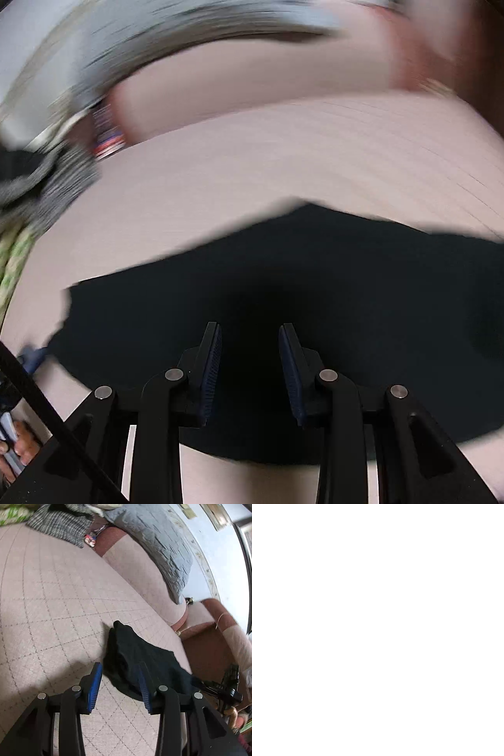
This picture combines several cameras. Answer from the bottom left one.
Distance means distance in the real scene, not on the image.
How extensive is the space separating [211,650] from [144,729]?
0.849m

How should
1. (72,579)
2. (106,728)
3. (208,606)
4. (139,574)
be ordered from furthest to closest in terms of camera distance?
(208,606), (139,574), (72,579), (106,728)

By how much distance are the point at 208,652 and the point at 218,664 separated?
0.135m

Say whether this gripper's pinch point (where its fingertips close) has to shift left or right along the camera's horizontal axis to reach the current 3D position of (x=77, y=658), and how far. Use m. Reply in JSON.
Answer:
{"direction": "left", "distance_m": 0.052}

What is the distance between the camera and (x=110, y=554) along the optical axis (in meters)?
0.483

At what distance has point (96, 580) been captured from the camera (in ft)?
0.948

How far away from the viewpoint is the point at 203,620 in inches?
32.36

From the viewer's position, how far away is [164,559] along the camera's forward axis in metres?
0.523

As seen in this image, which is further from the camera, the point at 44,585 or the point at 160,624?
the point at 160,624

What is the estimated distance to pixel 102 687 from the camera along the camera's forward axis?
13.9 centimetres

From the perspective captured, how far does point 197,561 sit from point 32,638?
1108mm

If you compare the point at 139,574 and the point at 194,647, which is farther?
the point at 194,647

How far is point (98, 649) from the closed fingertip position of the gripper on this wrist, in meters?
0.056

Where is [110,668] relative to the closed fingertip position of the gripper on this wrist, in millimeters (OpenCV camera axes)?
(-16, 18, 39)

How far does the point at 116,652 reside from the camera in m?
0.179

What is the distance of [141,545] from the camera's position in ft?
1.643

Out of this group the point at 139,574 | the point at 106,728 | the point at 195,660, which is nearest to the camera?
the point at 106,728

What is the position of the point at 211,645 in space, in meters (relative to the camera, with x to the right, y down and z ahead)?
(0.669, 0.112, 0.744)

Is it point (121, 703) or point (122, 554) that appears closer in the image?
point (121, 703)

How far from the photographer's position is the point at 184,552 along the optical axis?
0.570 m

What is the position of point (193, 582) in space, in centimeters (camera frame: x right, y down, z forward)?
(60.3, -41.9, 87.2)

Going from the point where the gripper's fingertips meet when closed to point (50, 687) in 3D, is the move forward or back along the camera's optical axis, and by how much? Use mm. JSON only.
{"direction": "back", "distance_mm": 42}

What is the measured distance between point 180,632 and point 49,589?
2.983 feet

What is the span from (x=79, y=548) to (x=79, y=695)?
1.435 feet

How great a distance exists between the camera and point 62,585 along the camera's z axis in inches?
6.96

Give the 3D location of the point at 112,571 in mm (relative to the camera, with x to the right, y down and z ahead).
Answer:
(-52, -244, 456)

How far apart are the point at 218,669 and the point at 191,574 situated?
0.777m
